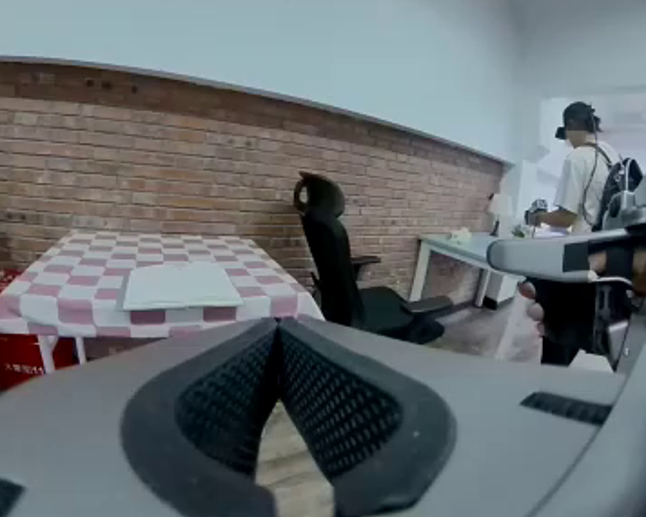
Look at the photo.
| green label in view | No. |
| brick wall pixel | x=115, y=173 |
